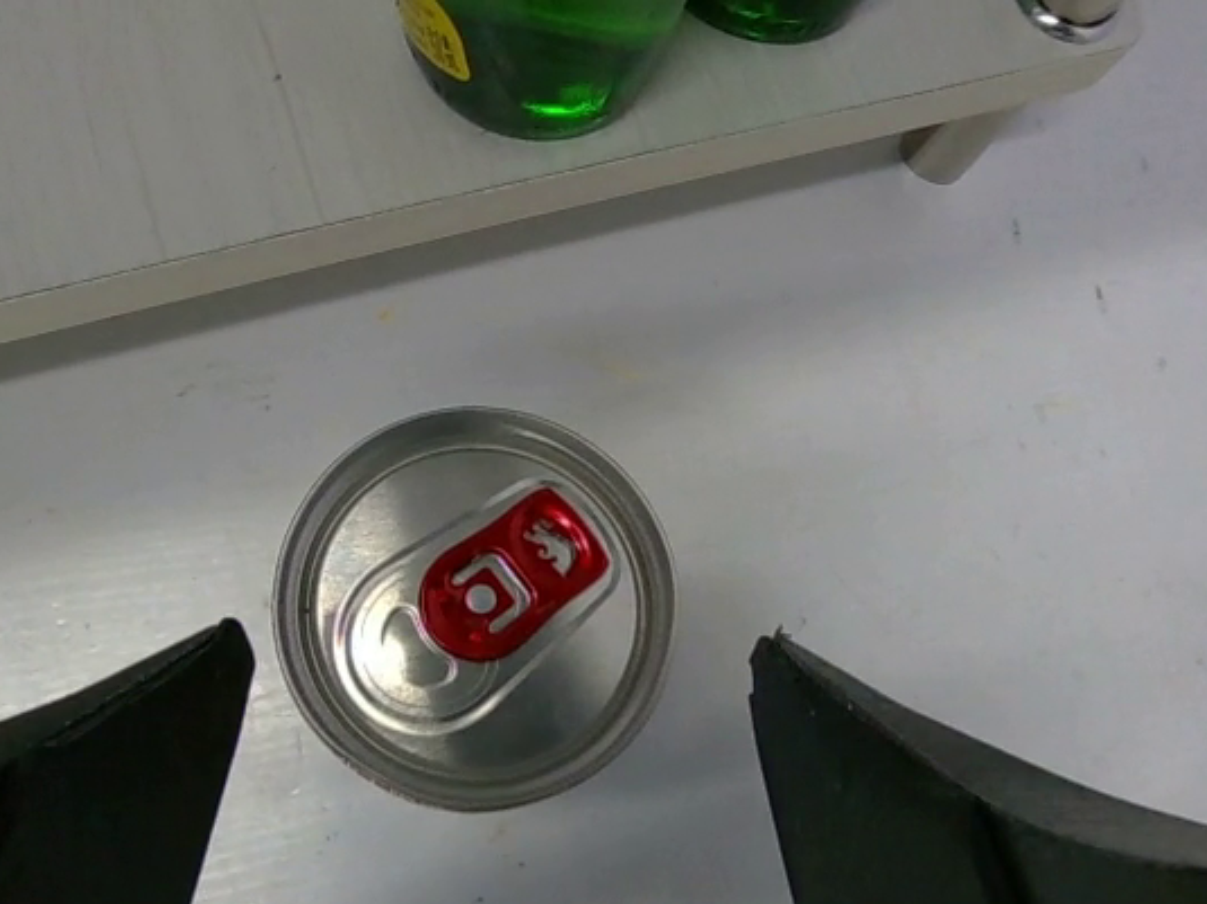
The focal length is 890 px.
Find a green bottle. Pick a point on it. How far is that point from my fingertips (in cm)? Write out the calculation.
Where the fingertips would meet: at (496, 651), depth ≈ 14.9 cm
Green bottle: at (538, 68), depth ≈ 18.3 cm
Ahead = object depth - fingertip depth = 18.3 - 14.9 = 3.4 cm
Right of the fingertips ≈ 0.7 cm
Down from the fingertips ≈ -11.7 cm
Straight-line distance = sqrt(ahead^2 + right^2 + down^2) = sqrt(3.4^2 + 0.7^2 + (-11.7)^2) = 12.2 cm
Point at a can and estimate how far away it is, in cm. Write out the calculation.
Position in the image: (477, 575)
Opposite edges: (277, 569), (671, 648)
Span in the image = sqrt((671 - 277)^2 + (648 - 569)^2) = 402 px
Real span ≈ 5.2 cm
Depth = focal length * real span / span in the image = 890 * 5.2 / 402 = 11.5 cm
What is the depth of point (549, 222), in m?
0.276
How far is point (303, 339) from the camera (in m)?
0.257
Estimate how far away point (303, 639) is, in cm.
10.8
